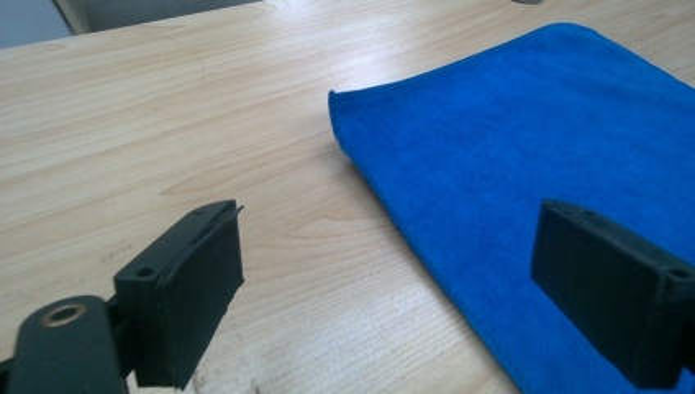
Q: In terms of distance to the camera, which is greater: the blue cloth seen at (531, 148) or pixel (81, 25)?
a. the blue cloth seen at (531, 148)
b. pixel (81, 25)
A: b
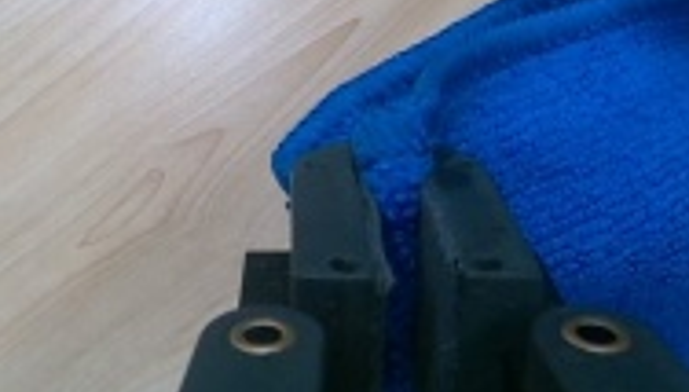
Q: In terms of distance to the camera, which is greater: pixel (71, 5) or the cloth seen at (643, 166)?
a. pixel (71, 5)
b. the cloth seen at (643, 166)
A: a
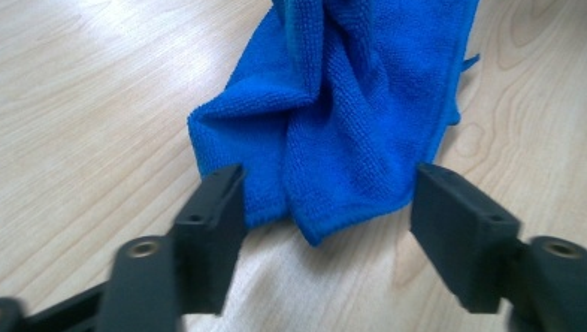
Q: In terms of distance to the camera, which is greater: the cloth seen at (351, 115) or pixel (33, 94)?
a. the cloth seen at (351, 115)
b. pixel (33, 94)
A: b
